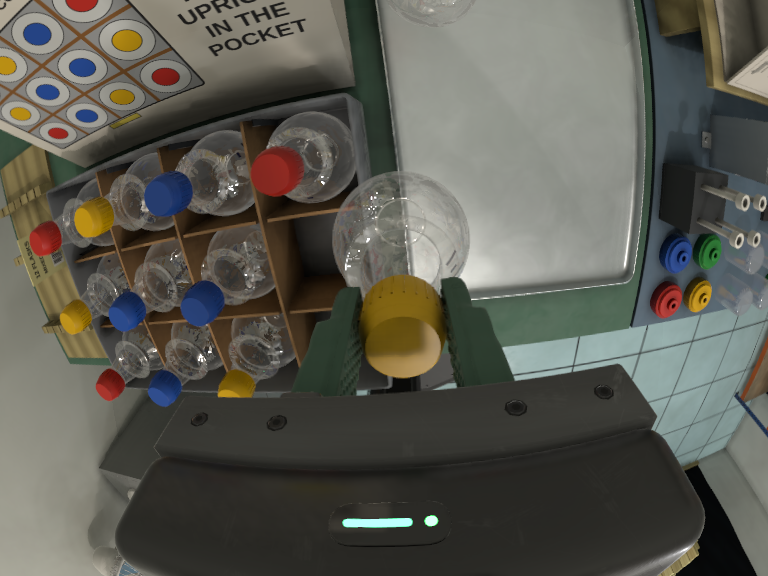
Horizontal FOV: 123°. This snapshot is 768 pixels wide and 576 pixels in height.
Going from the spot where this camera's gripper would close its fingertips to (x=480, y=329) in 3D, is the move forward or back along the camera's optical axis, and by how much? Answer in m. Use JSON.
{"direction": "back", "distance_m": 0.047}

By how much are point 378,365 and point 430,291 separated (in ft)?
0.12

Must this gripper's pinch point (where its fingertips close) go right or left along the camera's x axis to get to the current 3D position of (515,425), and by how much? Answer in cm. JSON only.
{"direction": "right", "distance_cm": 1.7}

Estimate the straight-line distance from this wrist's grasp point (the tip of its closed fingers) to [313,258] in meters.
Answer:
0.29

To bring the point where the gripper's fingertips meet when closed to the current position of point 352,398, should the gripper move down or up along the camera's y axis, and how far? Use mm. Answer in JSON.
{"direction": "down", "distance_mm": 18}

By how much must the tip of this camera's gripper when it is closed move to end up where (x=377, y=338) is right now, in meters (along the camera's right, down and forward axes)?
(-0.011, 0.012, -0.034)

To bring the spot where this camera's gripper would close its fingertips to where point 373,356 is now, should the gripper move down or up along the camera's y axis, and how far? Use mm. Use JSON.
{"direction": "down", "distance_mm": 20}

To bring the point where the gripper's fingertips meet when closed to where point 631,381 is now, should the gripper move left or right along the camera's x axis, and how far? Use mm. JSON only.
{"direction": "right", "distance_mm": 47}

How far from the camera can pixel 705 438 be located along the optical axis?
5.972 feet

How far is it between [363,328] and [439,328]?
2.8 centimetres

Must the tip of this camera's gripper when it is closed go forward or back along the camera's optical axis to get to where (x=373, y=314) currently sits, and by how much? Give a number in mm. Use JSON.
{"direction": "back", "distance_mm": 33}

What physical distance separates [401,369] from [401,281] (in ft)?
0.11

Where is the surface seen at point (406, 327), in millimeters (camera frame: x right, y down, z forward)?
(8, 14, 127)

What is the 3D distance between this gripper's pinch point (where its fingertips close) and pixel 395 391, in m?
0.90

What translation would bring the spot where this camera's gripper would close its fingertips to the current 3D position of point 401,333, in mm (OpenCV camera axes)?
(-2, 10, -36)

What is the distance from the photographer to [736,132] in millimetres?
275

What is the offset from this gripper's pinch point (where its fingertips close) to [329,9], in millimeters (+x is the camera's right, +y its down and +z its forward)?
(-53, -234, 64)

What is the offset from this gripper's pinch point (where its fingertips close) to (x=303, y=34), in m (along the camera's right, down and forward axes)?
(-0.079, -0.230, 0.091)

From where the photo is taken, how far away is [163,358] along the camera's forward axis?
0.41 m

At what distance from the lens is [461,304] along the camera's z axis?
0.13 metres
